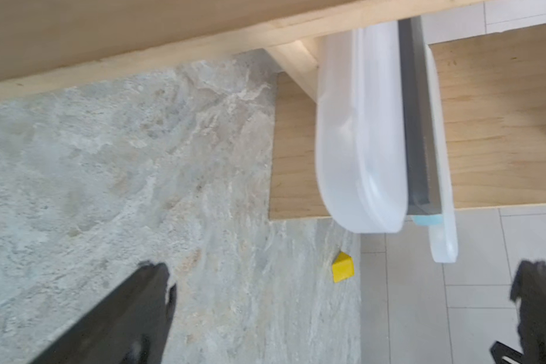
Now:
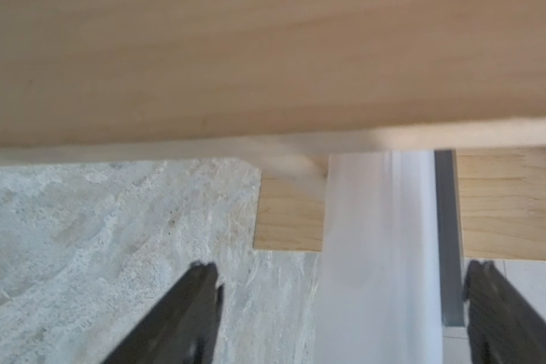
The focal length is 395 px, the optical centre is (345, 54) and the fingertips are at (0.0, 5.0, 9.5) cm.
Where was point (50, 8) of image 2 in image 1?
out of view
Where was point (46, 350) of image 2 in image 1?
[108, 277]
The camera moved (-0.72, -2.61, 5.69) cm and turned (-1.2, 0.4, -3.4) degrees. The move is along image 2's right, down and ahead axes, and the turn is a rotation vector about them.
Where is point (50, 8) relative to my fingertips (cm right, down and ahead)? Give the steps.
Match in image 1: out of view, so can't triangulate
Depth by eye ≈ 9.6 cm
Right of the camera = (x - centre x) × depth / focal length = (50 - 345) × 9.6 / 395 = -7.2 cm
Down from the camera = (y - centre y) × depth / focal length = (8 - 54) × 9.6 / 395 = -1.1 cm
Offset = (right, down, depth) - fingertips = (-7.2, -1.1, 9.6) - (0.0, 5.0, 9.5) = (-7.2, -6.1, 0.1) cm
Between the fingers? no
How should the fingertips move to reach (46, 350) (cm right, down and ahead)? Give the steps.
Match in image 1: (108, 277)
Lens distortion: small
Corrected for the turn = (108, 277) rotated by (1.2, -0.4, 3.4) degrees = (94, 253)
Parallax in y = 253 - 350 = -97 px
Pixels from centre = 253 - 54 = 199 px
Depth = (focal length × move down - pixels from centre × move ahead) / parallax = (395 × (-2.61) - 199 × 5.69) / (-97) = (-1030.95 - 1132.31) / (-97) = -2163.26 / (-97) = 22.3 cm
Right of the camera ≈ -16.9 cm
Down from the camera ≈ 15.6 cm
Offset = (right, down, depth) - fingertips = (-16.9, 15.6, 22.3) - (0.0, 5.0, 9.5) = (-16.9, 10.6, 12.8) cm
Between the fingers? no
